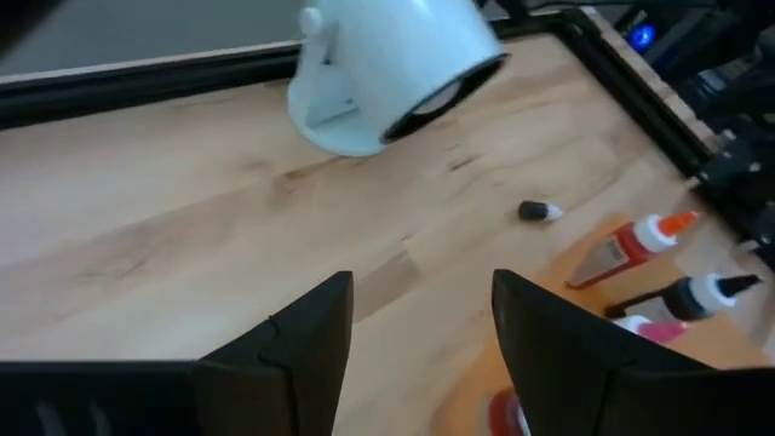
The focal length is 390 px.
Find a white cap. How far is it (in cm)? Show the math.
Location: (655, 241)
Edge pixels: (642, 220), (665, 248)
Size in the image = sqrt((665 - 642)^2 + (248 - 220)^2) = 36 px
Actual size: about 2.6 cm
Depth = focal length * actual size / size in the image = 390 * 2.6 / 36 = 28.2 cm
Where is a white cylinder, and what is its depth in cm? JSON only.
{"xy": [418, 50], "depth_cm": 23.5}
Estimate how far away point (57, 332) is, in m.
0.214
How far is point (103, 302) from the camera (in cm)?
22.9
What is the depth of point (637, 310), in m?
0.341
